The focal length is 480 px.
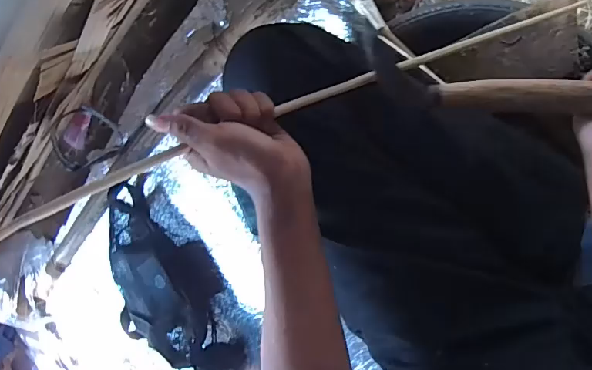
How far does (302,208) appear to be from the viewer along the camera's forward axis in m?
0.378

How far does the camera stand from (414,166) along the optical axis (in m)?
0.413

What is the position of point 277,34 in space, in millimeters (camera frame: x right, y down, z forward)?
(-20, -141, 432)

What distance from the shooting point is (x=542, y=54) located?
549 millimetres

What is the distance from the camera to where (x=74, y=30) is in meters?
0.537

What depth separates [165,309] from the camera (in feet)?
2.185

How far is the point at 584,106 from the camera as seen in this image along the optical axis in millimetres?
360

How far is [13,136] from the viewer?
0.600 meters

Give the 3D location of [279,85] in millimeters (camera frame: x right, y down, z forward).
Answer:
(-16, -87, 412)

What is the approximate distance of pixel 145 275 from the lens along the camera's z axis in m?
0.681

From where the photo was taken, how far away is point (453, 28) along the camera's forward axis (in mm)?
635
